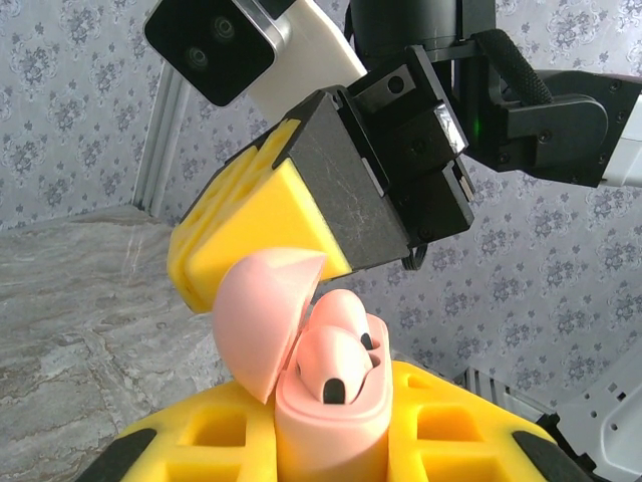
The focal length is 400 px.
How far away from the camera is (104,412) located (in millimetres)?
377

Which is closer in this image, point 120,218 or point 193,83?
point 193,83

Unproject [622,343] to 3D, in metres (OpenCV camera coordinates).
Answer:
(0.488, 0.168, 0.640)

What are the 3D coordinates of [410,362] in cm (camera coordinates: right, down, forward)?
(14.4, 20.4, 66.7)

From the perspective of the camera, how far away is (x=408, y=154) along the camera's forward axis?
14.1cm

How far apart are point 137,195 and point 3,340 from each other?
467 millimetres

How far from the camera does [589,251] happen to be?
62.1 centimetres

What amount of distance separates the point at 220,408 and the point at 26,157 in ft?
2.19

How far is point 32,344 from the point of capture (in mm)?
411

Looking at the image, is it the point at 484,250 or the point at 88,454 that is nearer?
the point at 88,454

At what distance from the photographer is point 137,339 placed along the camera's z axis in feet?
1.56

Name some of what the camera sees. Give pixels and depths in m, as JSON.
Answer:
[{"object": "pink charging case", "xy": [331, 427], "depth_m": 0.058}]

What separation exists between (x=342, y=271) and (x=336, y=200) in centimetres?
2.1

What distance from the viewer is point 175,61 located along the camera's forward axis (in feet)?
0.51

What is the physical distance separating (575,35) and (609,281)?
0.38 metres

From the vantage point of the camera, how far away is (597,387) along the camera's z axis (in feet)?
1.19

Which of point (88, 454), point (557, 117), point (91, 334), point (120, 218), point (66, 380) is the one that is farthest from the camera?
point (120, 218)

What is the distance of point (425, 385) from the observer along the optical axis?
0.08 meters
